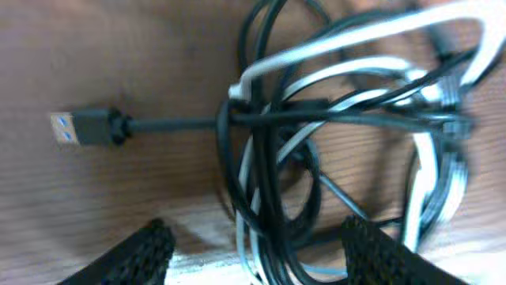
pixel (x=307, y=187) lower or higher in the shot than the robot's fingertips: Higher.
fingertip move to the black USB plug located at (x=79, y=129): Left 2.8 inches / up 1.2 inches / forward 1.0 inches.
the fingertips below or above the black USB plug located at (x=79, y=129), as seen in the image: Below.
